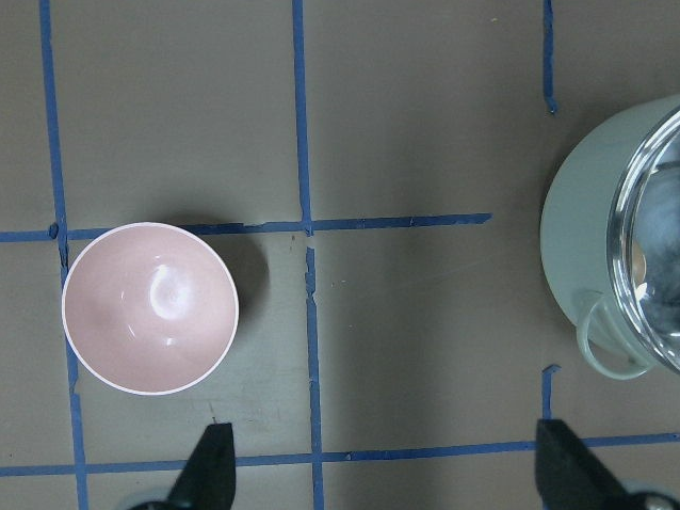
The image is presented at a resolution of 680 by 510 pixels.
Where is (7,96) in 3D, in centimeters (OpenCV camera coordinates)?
(-31.5, -15.0, 46.7)

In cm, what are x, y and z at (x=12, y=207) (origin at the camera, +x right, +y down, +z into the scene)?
(-31.6, -4.6, 47.6)

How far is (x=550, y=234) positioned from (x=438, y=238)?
0.338ft

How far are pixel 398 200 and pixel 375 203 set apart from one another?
0.02m

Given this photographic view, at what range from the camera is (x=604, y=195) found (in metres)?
0.38

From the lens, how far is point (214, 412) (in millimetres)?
498

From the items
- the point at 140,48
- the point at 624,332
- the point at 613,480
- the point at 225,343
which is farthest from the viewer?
the point at 140,48

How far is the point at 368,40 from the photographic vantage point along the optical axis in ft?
1.55

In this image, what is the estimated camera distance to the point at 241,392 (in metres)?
0.50

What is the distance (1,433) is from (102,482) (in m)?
0.11

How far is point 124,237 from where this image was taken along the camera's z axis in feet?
1.40

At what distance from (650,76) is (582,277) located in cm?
23.8

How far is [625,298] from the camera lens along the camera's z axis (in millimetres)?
363

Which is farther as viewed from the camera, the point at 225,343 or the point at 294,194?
the point at 294,194

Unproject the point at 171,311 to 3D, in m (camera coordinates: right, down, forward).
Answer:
(-0.163, 0.054, 0.478)

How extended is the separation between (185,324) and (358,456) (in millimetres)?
219

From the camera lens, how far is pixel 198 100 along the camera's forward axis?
0.47 m

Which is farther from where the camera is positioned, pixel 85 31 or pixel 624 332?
pixel 85 31

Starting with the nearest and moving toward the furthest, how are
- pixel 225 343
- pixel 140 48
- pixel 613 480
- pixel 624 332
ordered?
1. pixel 613 480
2. pixel 624 332
3. pixel 225 343
4. pixel 140 48

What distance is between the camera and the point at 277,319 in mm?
492

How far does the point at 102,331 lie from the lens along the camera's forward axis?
0.45 metres

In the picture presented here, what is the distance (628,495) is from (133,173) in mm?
471
